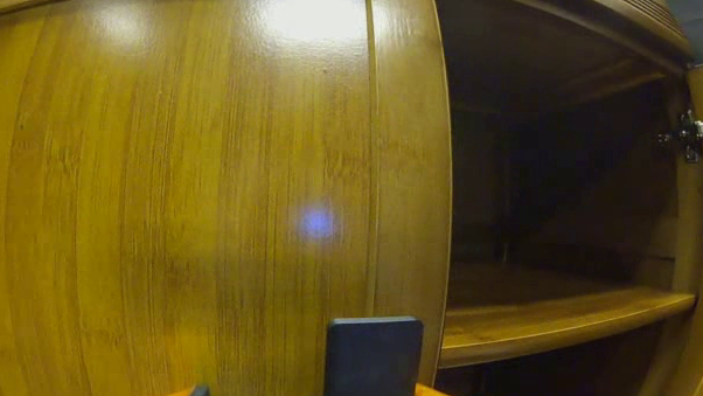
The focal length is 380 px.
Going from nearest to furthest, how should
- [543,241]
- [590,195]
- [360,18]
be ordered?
[360,18] → [590,195] → [543,241]

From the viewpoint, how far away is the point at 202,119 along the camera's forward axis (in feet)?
0.437

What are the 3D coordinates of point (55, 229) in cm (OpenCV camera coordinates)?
(-11.8, 1.3, 11.6)

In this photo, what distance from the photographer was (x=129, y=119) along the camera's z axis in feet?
0.413

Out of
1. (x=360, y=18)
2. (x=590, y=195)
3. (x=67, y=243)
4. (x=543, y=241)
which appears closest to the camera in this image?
(x=67, y=243)

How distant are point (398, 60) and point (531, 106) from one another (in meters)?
0.373

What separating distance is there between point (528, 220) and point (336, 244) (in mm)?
451

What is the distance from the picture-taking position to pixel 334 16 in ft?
0.486

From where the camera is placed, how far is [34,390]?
0.348 feet

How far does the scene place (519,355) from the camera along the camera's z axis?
0.173 metres

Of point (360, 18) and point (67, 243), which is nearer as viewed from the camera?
point (67, 243)

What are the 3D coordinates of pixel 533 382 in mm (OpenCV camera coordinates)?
(273, 288, 431)

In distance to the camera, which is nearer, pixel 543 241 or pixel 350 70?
pixel 350 70

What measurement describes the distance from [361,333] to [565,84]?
0.363 meters

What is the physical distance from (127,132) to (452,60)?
27.9 cm

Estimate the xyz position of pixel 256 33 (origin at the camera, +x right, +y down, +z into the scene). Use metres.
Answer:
(-0.037, -0.079, 0.140)

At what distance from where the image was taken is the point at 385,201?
147mm

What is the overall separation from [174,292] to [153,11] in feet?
0.454

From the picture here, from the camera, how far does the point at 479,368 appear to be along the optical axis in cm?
56.1

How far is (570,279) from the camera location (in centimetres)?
35.7

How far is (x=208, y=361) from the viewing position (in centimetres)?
12.9

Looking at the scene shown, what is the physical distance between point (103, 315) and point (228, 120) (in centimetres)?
10.4

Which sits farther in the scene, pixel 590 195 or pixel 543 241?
pixel 543 241
